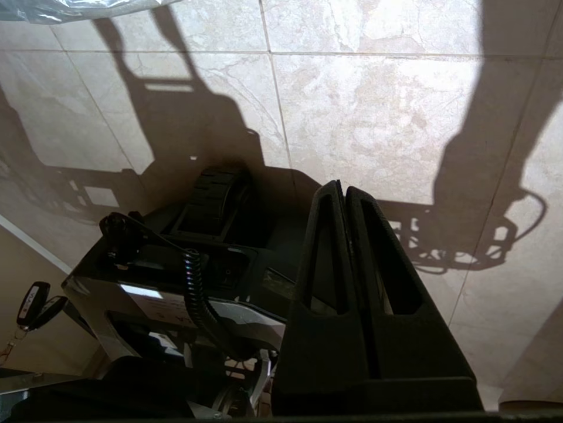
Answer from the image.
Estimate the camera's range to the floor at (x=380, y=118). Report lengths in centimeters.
48.4

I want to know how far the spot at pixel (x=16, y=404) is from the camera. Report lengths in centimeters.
43.4

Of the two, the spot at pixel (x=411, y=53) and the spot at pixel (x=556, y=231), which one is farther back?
spot at pixel (x=556, y=231)

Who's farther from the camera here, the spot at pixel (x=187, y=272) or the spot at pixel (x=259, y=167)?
spot at pixel (x=259, y=167)

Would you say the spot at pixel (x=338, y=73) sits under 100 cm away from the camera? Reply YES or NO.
YES

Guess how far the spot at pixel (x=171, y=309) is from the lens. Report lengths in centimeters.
48.6

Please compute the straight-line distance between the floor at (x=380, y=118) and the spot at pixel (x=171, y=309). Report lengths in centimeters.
35.9

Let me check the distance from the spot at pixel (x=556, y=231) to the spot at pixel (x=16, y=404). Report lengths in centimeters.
72.8

